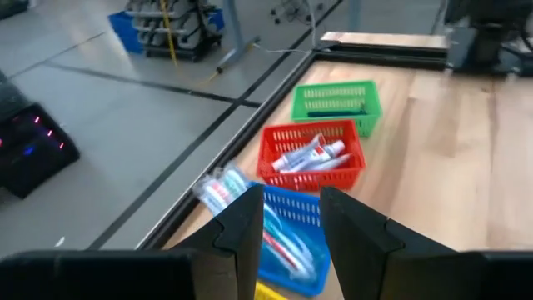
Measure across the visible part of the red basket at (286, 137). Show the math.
Actual span ≈ 15.4 cm
Edges: (258, 159), (362, 153)
Apparent span = √((362 - 258)² + (159 - 153)²) = 104 px
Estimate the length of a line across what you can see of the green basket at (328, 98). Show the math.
Actual span ≈ 15.6 cm
Edges: (292, 108), (381, 108)
Apparent span = 381 - 292 = 89 px
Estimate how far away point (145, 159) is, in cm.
193.0
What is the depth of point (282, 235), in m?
0.336
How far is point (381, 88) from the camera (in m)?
0.584
